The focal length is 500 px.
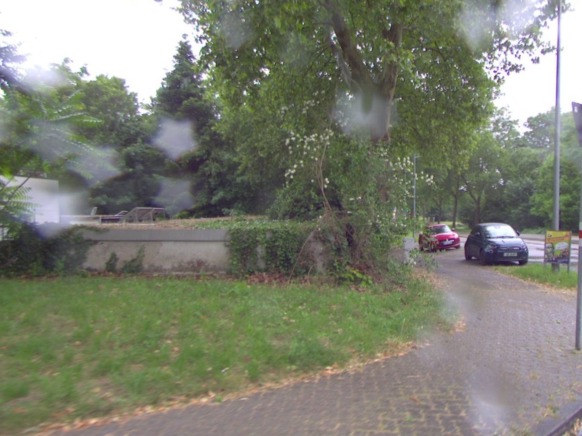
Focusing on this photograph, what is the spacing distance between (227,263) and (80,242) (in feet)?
9.47

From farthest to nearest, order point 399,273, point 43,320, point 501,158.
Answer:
point 501,158, point 399,273, point 43,320

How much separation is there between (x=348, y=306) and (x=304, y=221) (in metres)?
3.70

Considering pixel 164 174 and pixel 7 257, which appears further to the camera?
pixel 164 174

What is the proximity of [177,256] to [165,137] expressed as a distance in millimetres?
30011

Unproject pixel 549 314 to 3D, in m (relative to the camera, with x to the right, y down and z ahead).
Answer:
(4.38, 1.58, 8.03)

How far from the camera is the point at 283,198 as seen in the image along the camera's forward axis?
38.1 ft

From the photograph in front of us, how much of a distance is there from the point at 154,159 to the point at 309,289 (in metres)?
33.6

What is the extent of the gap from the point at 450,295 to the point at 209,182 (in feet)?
98.5

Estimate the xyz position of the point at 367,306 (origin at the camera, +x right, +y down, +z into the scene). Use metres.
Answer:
(1.16, 1.29, 7.40)

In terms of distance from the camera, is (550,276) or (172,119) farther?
(172,119)

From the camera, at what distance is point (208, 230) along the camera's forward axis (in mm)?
9981

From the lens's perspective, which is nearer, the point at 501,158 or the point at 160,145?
the point at 160,145

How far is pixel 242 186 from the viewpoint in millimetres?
35640

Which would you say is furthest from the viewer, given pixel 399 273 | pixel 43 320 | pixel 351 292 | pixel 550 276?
pixel 550 276

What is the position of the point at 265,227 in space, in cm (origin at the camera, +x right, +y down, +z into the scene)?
(-47, 17, 983)

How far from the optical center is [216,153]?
37480 millimetres

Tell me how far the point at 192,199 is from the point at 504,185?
4730cm

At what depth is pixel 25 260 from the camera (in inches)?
396

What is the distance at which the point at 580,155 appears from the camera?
164 feet

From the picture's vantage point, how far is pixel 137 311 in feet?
21.3

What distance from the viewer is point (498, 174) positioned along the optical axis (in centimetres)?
6375

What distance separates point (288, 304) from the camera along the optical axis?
24.1ft
